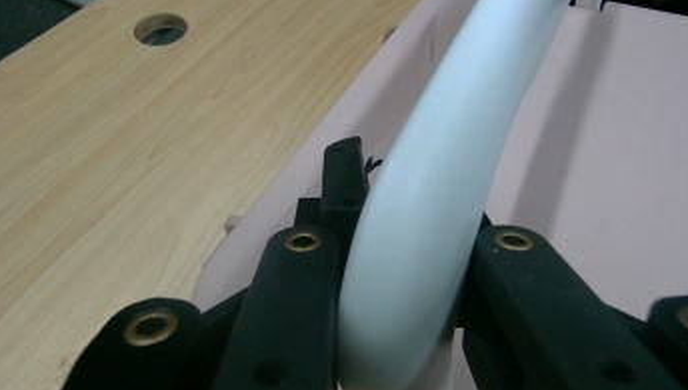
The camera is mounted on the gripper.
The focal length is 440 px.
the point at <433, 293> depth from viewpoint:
7.4 cm
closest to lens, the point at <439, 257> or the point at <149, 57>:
The point at <439, 257>
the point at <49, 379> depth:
25.1 cm
